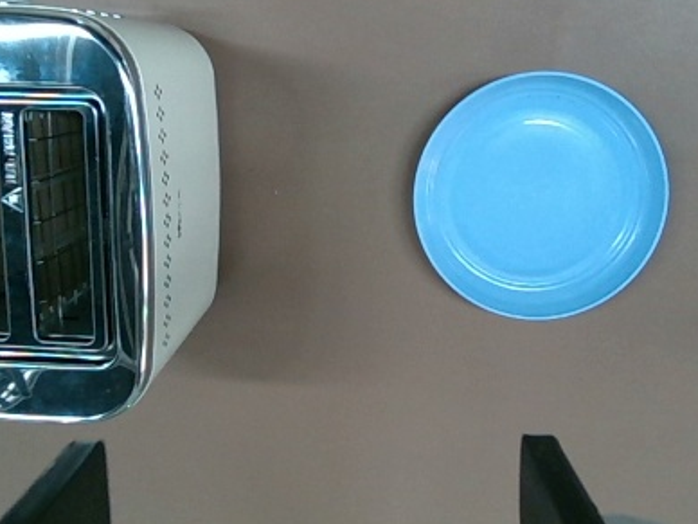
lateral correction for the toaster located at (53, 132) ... Left
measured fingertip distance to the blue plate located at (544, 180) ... 43.0 centimetres
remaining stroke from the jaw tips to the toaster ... 25.5 centimetres
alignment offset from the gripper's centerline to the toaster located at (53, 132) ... Left: 17.5 centimetres / up: 7.4 centimetres
